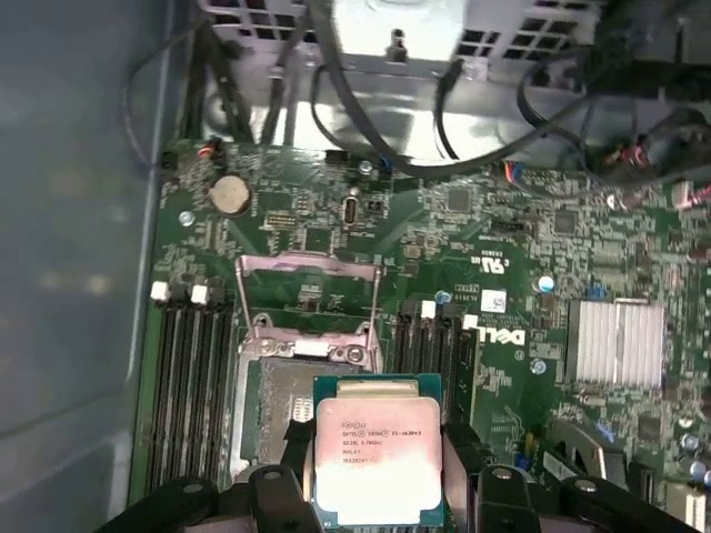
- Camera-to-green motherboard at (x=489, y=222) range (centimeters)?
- The depth is 23.9cm.
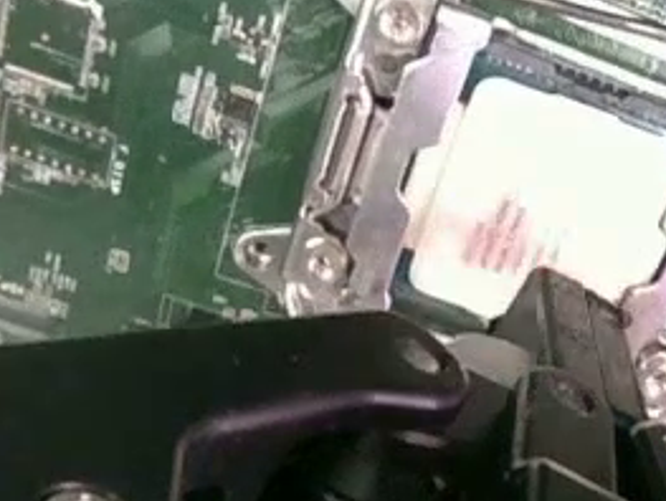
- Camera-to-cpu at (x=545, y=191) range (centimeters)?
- The depth is 18.1cm.
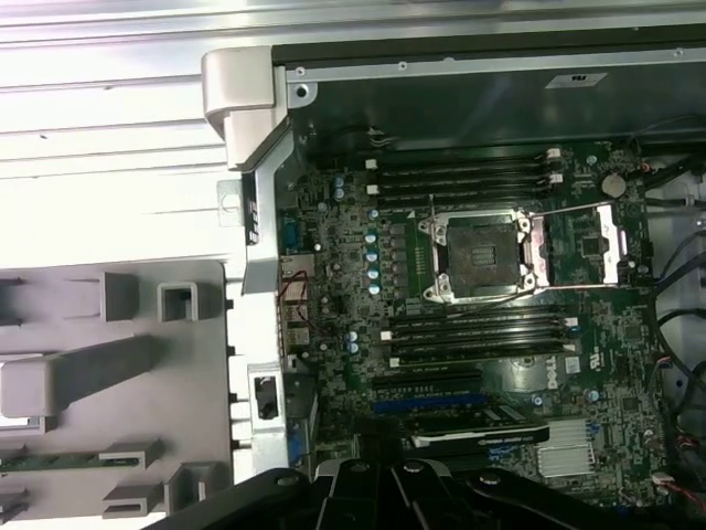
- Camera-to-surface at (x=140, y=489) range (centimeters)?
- The depth is 35.1cm.
